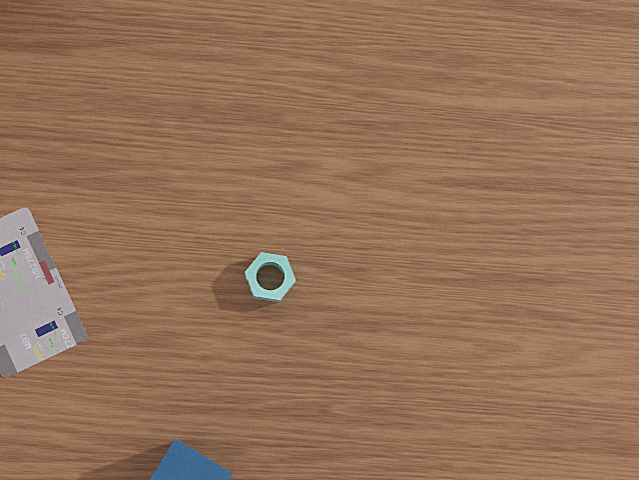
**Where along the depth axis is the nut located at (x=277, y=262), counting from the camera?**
34.4 in

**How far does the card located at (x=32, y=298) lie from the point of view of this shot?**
34.5 in

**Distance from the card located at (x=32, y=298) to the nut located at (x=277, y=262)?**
5.6 in

